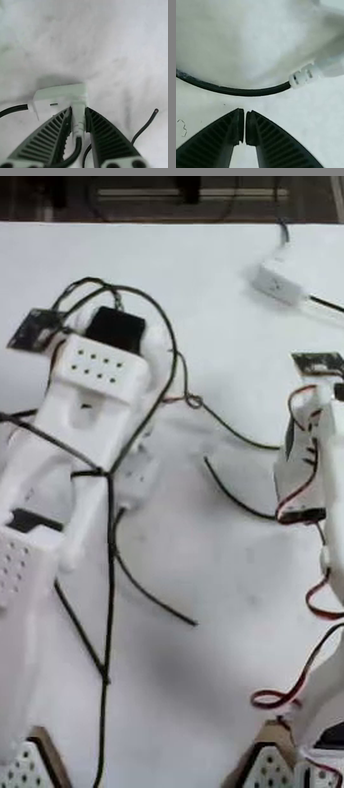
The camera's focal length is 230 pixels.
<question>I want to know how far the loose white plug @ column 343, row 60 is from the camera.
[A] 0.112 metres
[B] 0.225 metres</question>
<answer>A</answer>
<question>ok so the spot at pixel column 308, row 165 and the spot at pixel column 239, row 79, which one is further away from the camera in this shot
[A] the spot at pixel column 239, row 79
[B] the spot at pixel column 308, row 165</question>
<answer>A</answer>
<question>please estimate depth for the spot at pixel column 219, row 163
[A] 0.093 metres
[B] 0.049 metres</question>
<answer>A</answer>
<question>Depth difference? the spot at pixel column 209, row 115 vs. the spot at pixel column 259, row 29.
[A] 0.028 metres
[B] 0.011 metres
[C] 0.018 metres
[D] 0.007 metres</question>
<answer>A</answer>
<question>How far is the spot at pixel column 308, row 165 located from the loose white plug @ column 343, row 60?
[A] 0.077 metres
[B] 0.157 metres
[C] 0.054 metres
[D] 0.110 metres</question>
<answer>C</answer>
